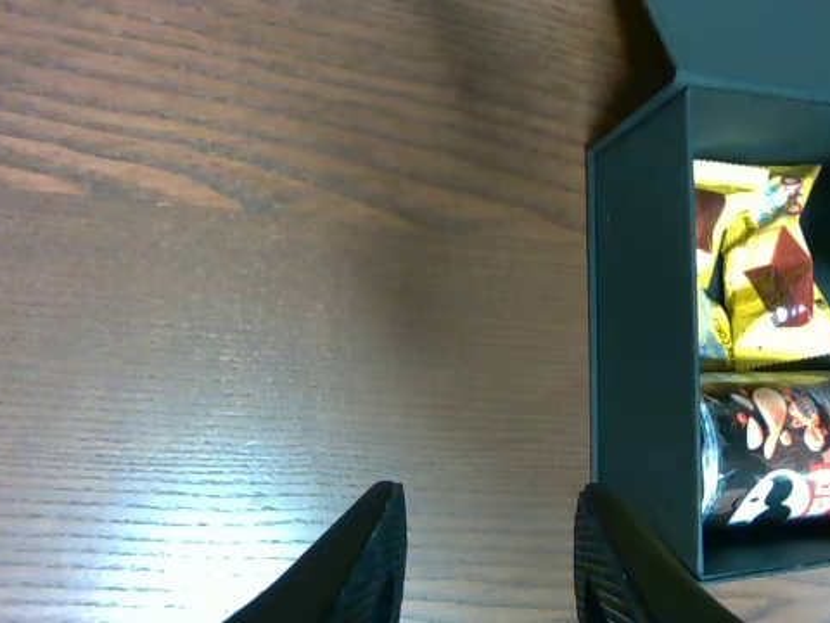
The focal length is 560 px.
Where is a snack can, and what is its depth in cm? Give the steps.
Position in the image: (806, 449)
Opposite edges: (805, 372), (808, 516)
Apparent span = √((808 - 805)² + (516 - 372)²) = 144 px
Actual span ≈ 6.0 cm
Distance from the camera = focal length · actual span / apparent span = 560 · 6.0 / 144 = 23.3 cm
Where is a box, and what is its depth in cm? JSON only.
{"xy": [822, 83], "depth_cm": 22.3}
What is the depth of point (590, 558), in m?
0.080
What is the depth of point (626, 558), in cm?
6.7
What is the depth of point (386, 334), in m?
0.253
